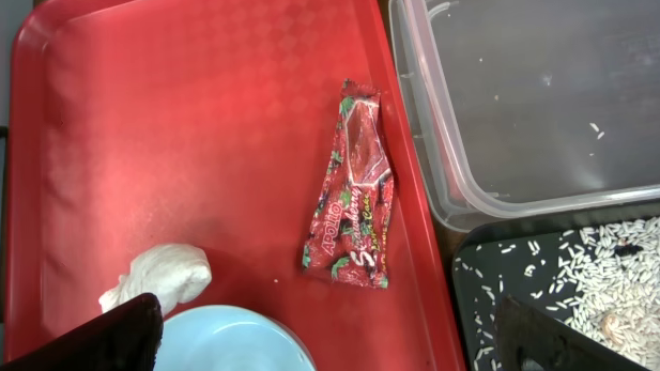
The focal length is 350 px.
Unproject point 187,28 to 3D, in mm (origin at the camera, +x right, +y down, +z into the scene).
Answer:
(-116, -129, 280)

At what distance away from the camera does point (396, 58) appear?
9.52 inches

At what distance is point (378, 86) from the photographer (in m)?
0.245

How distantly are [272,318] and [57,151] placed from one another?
8.65 inches

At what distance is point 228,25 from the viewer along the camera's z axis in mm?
276

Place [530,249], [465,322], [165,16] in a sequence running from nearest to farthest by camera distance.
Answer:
[465,322], [530,249], [165,16]

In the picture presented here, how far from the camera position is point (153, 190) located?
257 mm

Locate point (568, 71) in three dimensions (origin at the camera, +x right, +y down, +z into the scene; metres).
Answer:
(0.160, -0.077, 0.231)

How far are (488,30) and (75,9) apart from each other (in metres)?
0.337

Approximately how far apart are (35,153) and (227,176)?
0.163 m

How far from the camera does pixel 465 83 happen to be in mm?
239

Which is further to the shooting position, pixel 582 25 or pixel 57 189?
pixel 57 189

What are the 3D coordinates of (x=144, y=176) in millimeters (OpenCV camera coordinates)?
(-140, -6, 260)

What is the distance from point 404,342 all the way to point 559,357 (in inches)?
6.20

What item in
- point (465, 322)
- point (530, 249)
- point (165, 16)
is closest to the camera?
point (465, 322)

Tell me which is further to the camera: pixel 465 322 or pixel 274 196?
pixel 274 196

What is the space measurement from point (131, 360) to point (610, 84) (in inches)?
11.54

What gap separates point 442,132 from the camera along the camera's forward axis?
0.139 m

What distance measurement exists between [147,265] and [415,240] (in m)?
0.168

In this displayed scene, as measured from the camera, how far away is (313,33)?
0.866 feet

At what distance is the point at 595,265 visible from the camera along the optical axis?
20.9 centimetres

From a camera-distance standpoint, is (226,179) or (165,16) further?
(165,16)

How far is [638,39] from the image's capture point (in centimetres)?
22.9
